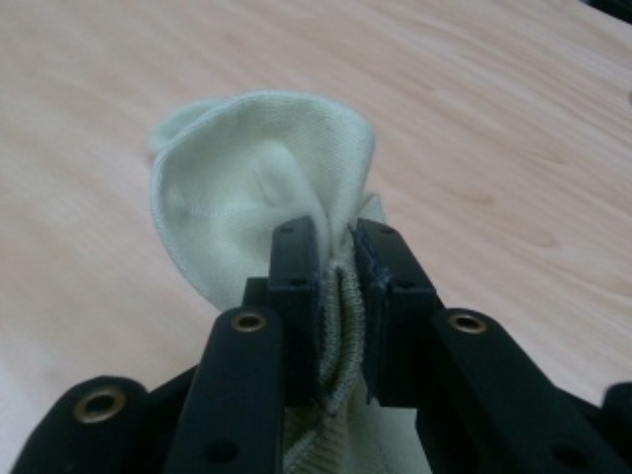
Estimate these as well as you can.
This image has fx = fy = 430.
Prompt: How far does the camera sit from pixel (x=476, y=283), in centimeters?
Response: 23.7 centimeters.

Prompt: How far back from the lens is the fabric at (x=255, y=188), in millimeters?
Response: 109 millimeters.

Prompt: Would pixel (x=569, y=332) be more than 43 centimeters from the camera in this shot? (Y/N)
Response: N.

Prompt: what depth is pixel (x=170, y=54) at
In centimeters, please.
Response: 28.9 centimeters.

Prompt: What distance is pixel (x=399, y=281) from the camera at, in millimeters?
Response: 79 millimeters.

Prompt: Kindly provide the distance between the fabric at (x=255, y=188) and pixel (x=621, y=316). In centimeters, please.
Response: 22.9 centimeters.

